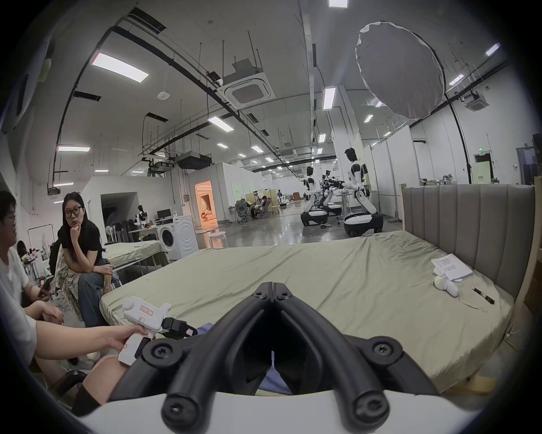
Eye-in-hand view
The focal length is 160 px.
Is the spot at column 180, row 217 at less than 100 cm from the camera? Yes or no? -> No.
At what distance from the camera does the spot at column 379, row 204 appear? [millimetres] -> 3820 mm.
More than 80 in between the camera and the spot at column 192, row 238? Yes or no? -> Yes.
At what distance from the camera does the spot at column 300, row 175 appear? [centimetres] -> 883.4 cm.
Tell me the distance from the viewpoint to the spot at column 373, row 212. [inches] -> 97.7 in.
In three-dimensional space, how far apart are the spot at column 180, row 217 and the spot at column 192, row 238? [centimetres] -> 54.5 cm.
